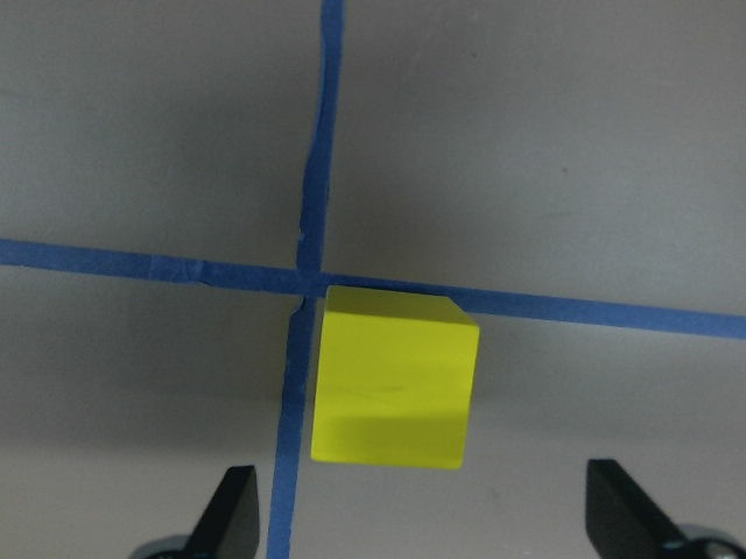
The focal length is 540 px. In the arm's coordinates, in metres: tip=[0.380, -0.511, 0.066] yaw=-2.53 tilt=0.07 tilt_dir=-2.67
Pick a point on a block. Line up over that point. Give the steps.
Block: at (396, 379)
Where the gripper would land: (411, 453)
Error right in the image ~ -0.004 m
Error up in the image ~ 0.025 m
Image right, in the arm's axes = (cos(yaw), sin(yaw)) = (cos(-2.53), sin(-2.53)) = (-0.819, -0.574)
Image up, in the arm's axes = (-sin(yaw), cos(yaw)) = (0.574, -0.819)
Move = error right * image right + error up * image up = -0.004 * (-0.819, -0.574) + 0.025 * (0.574, -0.819) = (0.018, -0.018) m
Target = tip + move = (0.380, -0.511) + (0.018, -0.018) = (0.398, -0.529) m
Distance to move = sqrt(0.018**2 + (-0.018)**2) = 0.025 m
Lined up already (within 0.02 m)? 0.025 >= 0.02, so no
